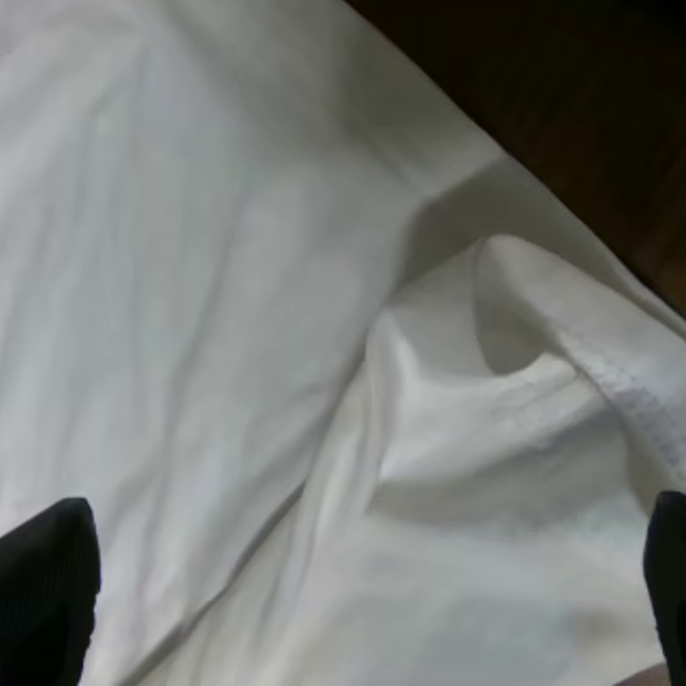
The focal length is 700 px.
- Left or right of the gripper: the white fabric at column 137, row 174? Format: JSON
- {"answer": "left"}
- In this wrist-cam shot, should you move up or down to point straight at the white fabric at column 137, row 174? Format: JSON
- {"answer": "up"}
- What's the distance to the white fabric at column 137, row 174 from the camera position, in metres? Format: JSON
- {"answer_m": 0.208}
